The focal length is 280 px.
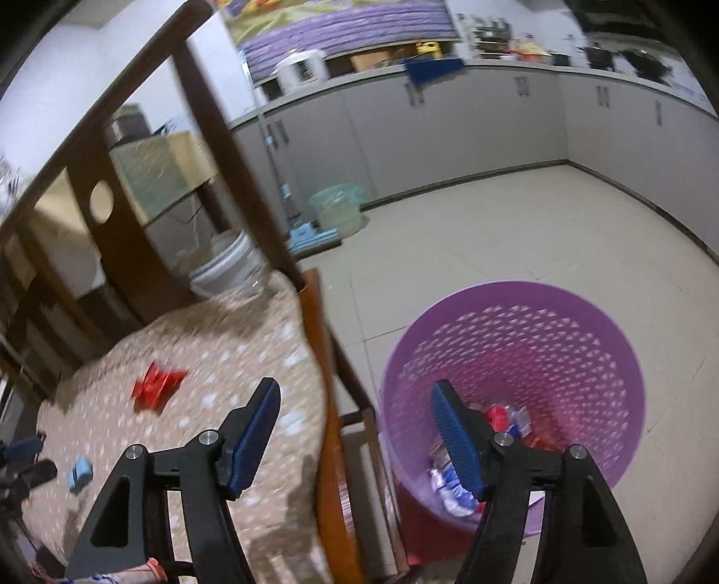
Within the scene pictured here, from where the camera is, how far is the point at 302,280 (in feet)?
1.001

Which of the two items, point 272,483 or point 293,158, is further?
point 293,158

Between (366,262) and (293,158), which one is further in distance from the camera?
(293,158)

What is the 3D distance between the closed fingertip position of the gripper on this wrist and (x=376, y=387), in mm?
556

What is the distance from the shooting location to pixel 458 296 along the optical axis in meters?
0.233

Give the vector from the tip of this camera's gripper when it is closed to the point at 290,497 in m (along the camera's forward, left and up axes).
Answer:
(0.002, 0.039, -0.074)

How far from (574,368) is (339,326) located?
2.337 ft

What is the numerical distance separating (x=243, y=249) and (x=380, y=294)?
1.575ft

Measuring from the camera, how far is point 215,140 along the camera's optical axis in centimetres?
19.2

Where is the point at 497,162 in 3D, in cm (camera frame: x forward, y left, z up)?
(134.5, -86.7, 89.3)

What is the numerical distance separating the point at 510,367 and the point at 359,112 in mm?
1339

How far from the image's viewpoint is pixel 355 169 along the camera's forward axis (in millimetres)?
1305

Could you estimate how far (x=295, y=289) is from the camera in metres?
0.303

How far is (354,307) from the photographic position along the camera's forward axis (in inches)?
35.76

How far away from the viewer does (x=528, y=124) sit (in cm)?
117.0

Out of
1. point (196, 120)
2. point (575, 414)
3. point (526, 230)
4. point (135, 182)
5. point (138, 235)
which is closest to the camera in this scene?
point (196, 120)

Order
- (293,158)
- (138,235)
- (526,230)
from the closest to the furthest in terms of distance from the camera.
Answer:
1. (138,235)
2. (526,230)
3. (293,158)

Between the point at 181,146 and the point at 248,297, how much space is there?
0.808 metres

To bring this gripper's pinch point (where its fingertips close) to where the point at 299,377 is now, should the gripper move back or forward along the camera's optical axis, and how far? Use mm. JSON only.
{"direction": "forward", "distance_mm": 68}

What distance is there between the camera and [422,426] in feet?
0.808

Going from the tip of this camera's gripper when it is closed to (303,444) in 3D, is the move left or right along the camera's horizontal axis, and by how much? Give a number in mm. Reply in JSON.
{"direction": "left", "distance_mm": 34}

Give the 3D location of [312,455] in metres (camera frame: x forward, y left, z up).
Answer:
(0.153, 0.026, -0.090)

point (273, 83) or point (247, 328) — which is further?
point (273, 83)

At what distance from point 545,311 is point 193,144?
3.774 ft

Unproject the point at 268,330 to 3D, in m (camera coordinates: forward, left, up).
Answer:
(0.262, 0.085, -0.021)

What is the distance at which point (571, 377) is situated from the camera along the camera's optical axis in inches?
8.28

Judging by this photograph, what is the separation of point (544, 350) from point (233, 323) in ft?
1.120
